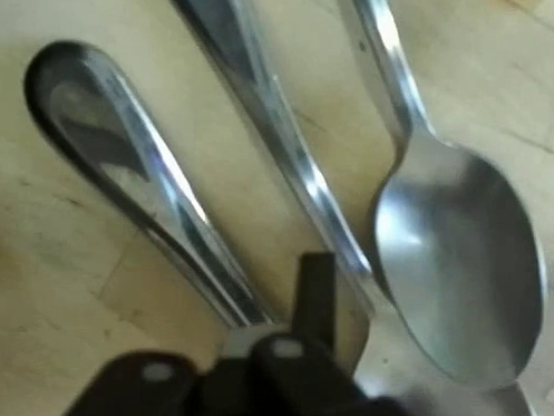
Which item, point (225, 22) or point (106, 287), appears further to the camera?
point (106, 287)

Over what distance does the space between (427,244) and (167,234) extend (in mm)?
64

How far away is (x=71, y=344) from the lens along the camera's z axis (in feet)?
0.719

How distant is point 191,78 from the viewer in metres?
0.195

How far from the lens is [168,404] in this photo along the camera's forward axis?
0.109m

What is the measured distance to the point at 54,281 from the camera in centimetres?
21.6

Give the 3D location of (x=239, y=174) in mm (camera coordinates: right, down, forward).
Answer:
(-9, -8, 197)

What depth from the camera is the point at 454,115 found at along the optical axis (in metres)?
0.181

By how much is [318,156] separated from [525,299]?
0.058m

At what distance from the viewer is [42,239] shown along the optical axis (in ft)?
0.705

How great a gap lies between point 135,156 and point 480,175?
0.082m

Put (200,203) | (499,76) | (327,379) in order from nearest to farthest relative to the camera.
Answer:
(327,379) → (499,76) → (200,203)

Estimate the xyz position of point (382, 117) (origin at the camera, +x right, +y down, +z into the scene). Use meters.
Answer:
(0.024, -0.021, 0.185)

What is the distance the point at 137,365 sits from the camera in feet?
0.381

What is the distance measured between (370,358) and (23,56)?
11.2 cm

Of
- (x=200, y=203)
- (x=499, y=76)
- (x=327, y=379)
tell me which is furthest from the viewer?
(x=200, y=203)

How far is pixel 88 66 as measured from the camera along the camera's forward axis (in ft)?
0.647

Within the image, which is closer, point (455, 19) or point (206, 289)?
point (455, 19)

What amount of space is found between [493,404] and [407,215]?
0.049 metres

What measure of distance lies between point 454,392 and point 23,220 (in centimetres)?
11.7

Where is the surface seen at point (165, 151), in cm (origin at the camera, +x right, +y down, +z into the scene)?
(-2.7, -1.4, 20.0)

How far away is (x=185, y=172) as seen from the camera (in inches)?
7.91
